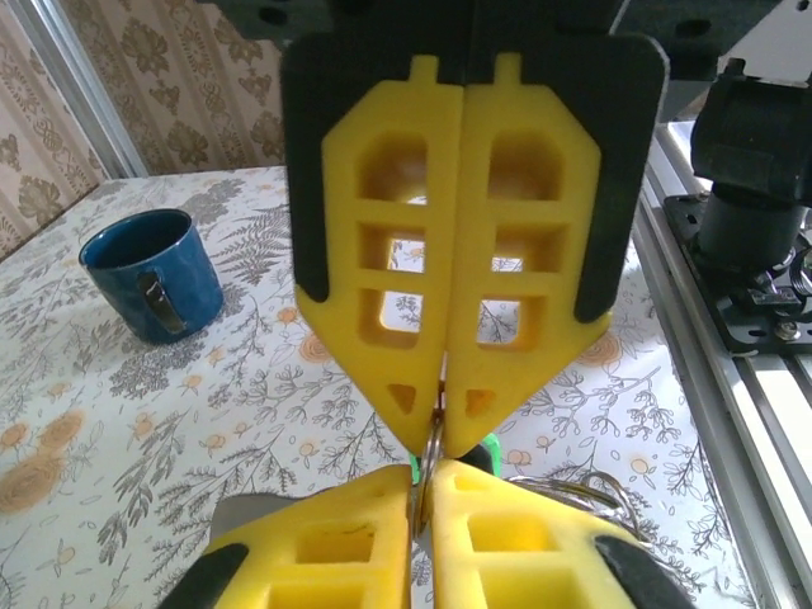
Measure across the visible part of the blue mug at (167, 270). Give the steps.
Actual size ≈ 8.2 cm
Edges: (108, 301), (204, 252)
Apparent size = sqrt((204 - 108)^2 + (301 - 252)^2) = 108 px
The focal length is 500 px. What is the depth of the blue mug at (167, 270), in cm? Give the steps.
Distance from the camera = focal length * actual size / apparent size = 500 * 8.2 / 108 = 38.0 cm
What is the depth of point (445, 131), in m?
0.068
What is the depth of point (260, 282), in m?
0.473
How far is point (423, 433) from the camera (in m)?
0.087
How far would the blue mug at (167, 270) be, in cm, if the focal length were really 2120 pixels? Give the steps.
Distance from the camera = focal length * actual size / apparent size = 2120 * 8.2 / 108 = 161.0 cm
